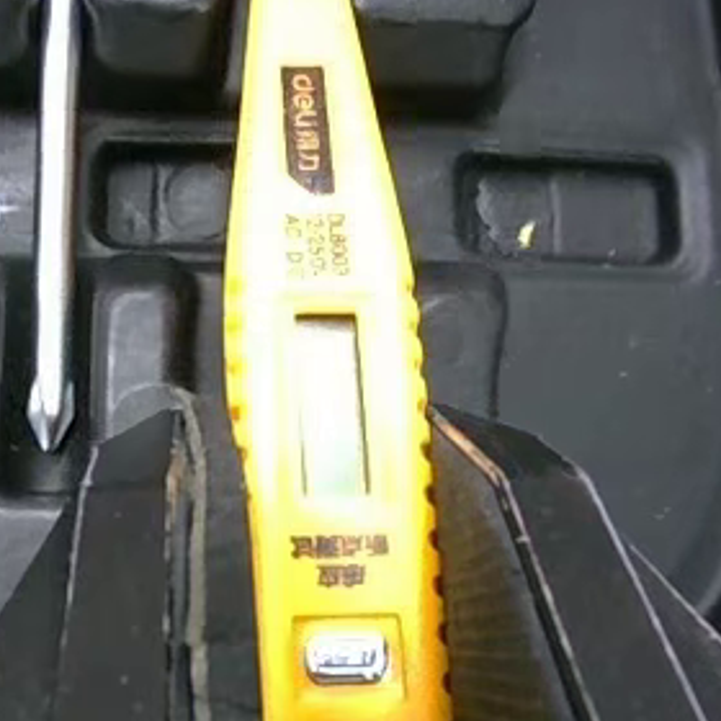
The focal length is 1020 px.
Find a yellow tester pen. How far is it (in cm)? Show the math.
Location: (330, 451)
Edges: (227, 387), (420, 372)
Span in the image = sqrt((420 - 227)^2 + (387 - 372)^2) = 194 px
Actual span ≈ 1.8 cm
Depth = focal length * actual span / span in the image = 1020 * 1.8 / 194 = 9.5 cm
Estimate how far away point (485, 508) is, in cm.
7.5
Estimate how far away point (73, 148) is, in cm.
11.6
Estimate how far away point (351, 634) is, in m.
0.085
